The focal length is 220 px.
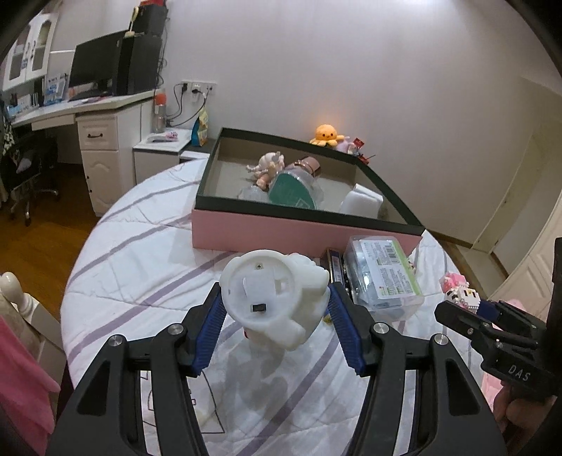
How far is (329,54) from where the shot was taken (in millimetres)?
1002

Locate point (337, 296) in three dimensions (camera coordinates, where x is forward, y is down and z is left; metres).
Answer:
(0.103, 0.033, -0.031)

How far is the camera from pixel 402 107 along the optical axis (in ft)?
3.94

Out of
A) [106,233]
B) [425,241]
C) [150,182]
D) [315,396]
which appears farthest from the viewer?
[425,241]

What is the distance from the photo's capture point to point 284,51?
997mm

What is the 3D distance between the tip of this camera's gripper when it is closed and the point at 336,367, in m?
0.09

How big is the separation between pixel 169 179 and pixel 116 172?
0.96 m

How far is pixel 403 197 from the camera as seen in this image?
169.9cm

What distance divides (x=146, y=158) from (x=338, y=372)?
128.4 cm

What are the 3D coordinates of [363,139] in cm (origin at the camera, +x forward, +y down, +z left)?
(138.6, -66.1, -63.5)

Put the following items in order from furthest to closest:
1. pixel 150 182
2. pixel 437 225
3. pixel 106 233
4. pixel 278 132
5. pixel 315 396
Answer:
1. pixel 437 225
2. pixel 278 132
3. pixel 150 182
4. pixel 106 233
5. pixel 315 396

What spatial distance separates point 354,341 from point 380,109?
1.64 metres

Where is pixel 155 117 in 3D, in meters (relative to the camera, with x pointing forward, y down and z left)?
(1.083, -0.721, 0.766)

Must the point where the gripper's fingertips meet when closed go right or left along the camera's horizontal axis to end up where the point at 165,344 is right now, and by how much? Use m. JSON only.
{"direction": "left", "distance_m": 0.040}

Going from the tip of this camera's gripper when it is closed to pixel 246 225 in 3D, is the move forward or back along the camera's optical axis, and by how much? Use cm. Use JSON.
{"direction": "forward", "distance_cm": 6.4}

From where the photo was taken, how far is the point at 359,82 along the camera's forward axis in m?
1.12

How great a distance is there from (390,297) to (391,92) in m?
1.61

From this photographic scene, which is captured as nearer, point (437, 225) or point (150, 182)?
point (150, 182)

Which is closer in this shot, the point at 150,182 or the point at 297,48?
the point at 150,182

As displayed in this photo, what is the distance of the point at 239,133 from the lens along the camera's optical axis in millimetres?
354

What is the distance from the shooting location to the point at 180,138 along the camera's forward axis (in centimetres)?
112.0

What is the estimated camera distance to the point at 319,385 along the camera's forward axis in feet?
0.41

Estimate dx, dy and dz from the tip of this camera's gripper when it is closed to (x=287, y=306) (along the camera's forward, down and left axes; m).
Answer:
(-0.040, -0.002, -0.005)

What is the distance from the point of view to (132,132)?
90.9cm

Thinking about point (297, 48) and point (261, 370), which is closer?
point (261, 370)

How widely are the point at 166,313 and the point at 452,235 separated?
9.728 feet

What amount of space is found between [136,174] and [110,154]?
25.3 centimetres
